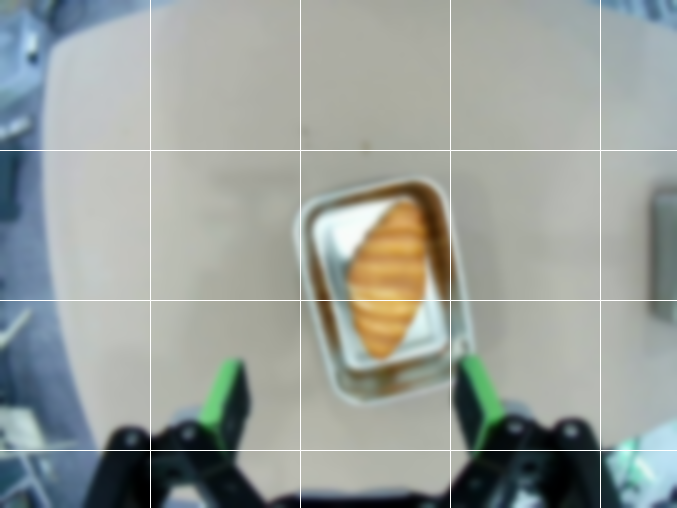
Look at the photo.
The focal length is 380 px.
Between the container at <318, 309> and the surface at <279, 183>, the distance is twelve centimetres.
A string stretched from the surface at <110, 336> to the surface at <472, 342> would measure thirty-eight centimetres.
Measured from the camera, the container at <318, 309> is thirty-five centimetres away.
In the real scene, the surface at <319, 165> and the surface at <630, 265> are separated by thirty-seven centimetres, point to point.
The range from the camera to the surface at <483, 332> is thirty-seven centimetres.
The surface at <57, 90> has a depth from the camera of thirty-three centimetres.
